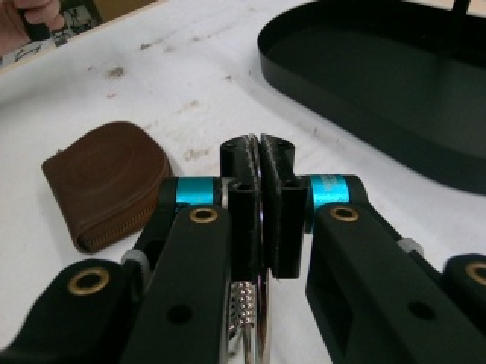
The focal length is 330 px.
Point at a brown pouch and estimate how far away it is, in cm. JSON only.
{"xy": [105, 173], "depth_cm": 24.1}
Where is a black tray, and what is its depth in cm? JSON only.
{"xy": [426, 76], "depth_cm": 28.1}
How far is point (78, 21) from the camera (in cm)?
203.9
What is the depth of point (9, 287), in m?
0.23
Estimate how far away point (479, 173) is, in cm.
18.8
